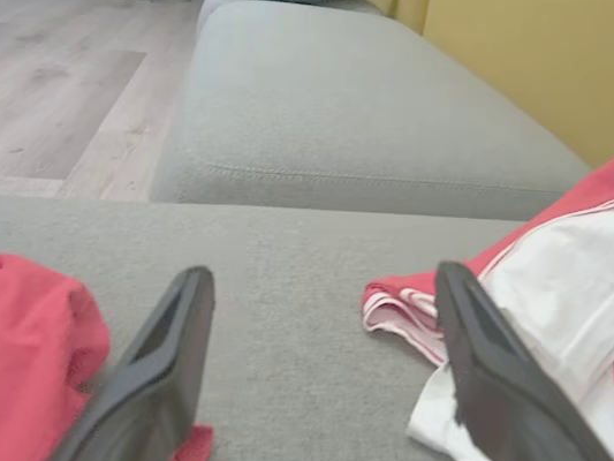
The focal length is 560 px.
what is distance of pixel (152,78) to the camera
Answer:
Approx. 201.4 centimetres
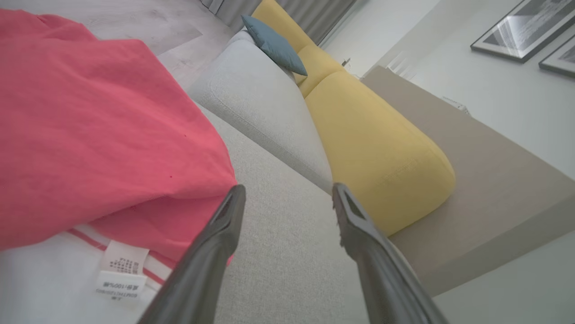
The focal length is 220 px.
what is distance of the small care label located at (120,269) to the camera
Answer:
Approx. 13.3 centimetres
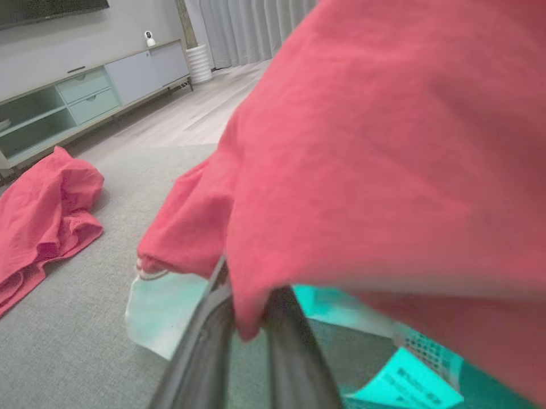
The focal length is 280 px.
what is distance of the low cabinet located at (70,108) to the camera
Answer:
Approx. 189.3 centimetres
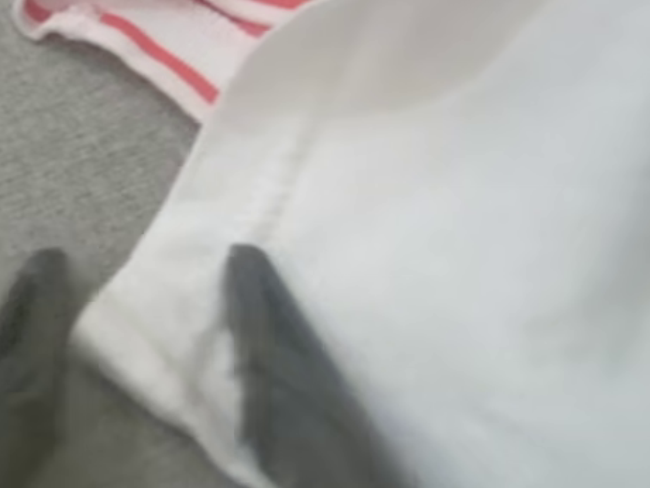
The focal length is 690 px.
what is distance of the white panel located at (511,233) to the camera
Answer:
Approx. 10.5 centimetres
